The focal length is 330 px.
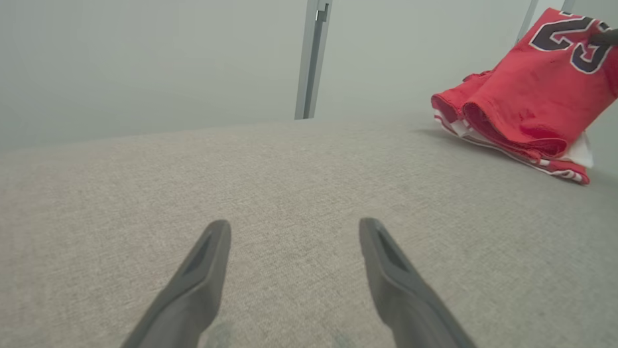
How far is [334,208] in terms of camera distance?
205 mm

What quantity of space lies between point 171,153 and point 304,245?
0.493ft

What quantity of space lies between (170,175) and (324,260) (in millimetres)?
126

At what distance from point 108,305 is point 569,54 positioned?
0.471m

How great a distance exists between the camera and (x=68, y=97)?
19.57 inches

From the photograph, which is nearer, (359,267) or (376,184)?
(359,267)

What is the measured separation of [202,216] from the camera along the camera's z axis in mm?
178

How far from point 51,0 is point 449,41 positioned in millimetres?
971

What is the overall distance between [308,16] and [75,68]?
444 millimetres

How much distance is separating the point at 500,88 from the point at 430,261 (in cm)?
30.2

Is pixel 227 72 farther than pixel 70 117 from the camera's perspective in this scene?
Yes

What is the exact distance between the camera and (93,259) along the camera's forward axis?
0.453 ft

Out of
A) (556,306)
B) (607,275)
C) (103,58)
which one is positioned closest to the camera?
(556,306)

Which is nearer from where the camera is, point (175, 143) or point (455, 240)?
point (455, 240)

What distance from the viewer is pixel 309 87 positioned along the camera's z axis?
0.781 metres

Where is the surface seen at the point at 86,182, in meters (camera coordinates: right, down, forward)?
(-0.140, 0.005, 0.199)

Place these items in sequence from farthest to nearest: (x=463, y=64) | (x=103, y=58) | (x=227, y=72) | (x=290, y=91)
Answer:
(x=463, y=64), (x=290, y=91), (x=227, y=72), (x=103, y=58)

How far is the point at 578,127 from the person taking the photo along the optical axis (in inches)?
14.19

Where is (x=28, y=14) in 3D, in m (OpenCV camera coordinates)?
(-0.380, -0.216, 0.433)

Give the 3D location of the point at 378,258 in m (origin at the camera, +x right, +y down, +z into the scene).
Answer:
(0.018, 0.023, 0.085)

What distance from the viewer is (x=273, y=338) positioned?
11.7 centimetres

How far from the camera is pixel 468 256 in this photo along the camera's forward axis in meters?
0.182

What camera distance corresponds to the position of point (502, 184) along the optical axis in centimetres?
28.8
